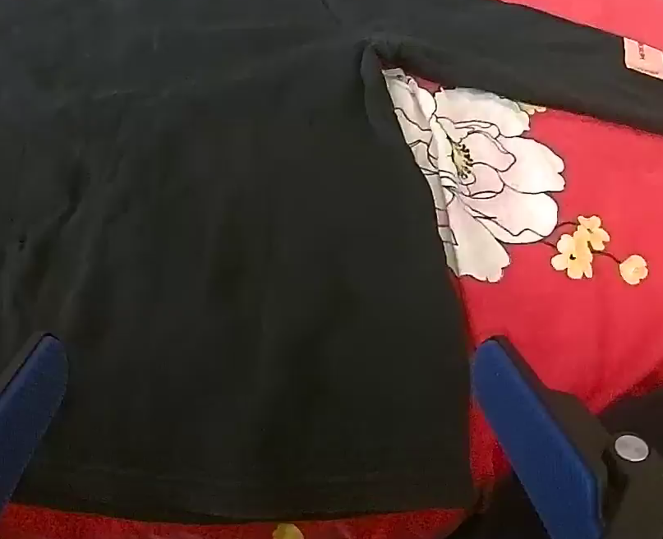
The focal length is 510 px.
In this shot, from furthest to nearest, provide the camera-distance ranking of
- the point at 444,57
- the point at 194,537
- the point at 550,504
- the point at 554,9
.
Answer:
the point at 554,9 → the point at 444,57 → the point at 194,537 → the point at 550,504

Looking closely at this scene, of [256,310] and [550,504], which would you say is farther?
[256,310]

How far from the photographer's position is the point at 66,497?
20.4 centimetres

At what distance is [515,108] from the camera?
1.053 ft

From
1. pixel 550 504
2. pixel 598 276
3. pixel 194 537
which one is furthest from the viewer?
pixel 598 276

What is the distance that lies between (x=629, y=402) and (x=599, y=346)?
35 millimetres

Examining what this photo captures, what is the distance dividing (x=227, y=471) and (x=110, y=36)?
33.4 cm

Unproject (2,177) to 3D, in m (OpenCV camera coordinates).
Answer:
(-0.210, -0.054, 0.269)

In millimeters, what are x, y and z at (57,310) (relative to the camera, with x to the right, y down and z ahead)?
(-141, 25, 235)

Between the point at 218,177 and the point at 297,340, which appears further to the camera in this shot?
the point at 218,177

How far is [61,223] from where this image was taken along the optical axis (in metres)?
0.26

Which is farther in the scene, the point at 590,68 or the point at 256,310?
the point at 590,68

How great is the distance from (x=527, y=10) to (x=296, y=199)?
0.29 m

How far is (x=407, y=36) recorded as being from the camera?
1.129 ft

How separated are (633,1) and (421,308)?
44.9 centimetres

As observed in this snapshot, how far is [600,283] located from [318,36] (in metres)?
0.26

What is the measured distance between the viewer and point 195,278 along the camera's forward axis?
0.807 feet

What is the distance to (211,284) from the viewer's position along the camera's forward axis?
0.802 ft

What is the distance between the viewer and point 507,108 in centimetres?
32.0

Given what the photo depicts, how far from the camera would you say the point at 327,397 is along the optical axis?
22.2cm

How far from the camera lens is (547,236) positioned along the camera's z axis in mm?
265

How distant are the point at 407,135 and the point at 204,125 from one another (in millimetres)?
128

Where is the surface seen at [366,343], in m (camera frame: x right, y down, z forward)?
(0.017, 0.034, 0.232)
